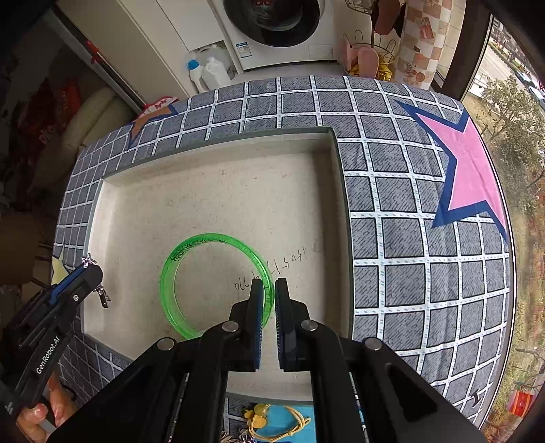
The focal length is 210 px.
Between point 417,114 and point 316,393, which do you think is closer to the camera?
point 316,393

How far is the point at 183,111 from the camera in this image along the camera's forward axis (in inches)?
9.64

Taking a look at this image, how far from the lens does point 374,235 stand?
15.5cm

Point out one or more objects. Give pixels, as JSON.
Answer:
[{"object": "clear green bangle", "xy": [173, 268]}, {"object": "yellow cord bracelet", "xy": [290, 423]}]

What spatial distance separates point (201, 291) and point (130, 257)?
105 millimetres

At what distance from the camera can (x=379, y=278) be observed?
0.478ft

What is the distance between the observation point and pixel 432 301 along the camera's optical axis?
0.416ft

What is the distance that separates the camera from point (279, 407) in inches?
5.31

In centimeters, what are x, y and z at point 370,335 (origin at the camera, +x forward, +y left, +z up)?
(13.6, -8.2, -8.0)

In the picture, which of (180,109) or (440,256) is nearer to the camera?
(440,256)

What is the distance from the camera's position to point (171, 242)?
19.2cm

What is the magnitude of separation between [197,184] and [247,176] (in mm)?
54

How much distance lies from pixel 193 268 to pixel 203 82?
3.937 feet

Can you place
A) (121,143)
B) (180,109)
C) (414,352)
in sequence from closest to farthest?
1. (414,352)
2. (180,109)
3. (121,143)

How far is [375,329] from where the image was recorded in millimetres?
136

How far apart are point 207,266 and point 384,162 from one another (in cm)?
18.8

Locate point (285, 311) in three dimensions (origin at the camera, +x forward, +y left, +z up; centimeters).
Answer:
(8.6, -0.8, -3.4)

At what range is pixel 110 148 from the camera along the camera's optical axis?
281 mm
